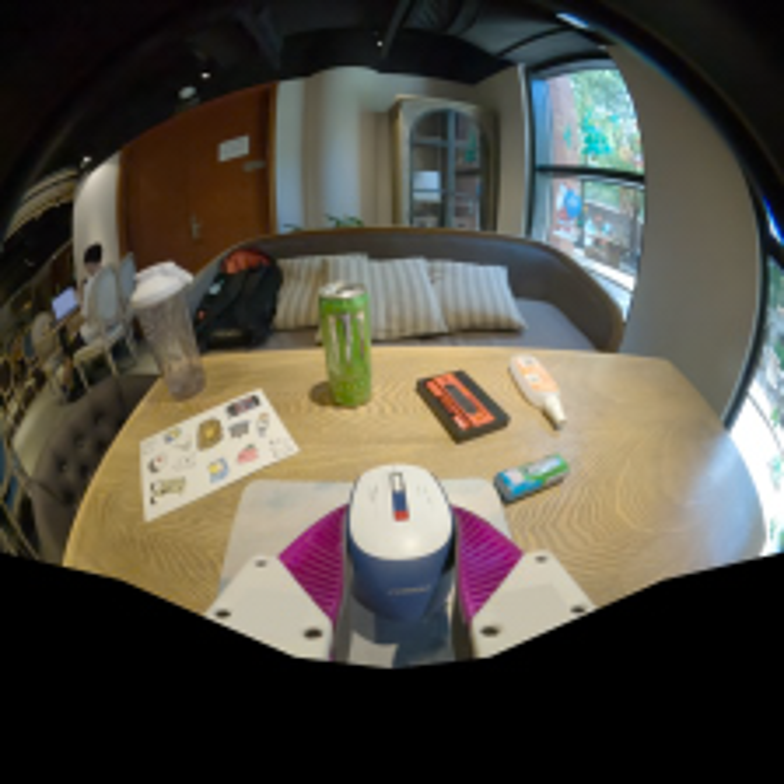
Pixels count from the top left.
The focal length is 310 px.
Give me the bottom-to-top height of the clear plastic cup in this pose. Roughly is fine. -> 21 cm
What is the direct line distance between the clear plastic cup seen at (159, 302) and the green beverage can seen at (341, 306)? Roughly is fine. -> 27 cm
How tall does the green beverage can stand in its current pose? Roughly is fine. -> 15 cm
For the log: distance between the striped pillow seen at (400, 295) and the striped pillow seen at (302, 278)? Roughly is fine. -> 48 cm
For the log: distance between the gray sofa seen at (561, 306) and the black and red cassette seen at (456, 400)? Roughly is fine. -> 114 cm
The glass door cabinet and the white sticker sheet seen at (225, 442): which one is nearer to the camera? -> the white sticker sheet
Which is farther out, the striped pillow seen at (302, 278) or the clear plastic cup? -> the striped pillow
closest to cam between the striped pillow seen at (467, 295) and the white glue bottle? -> the white glue bottle
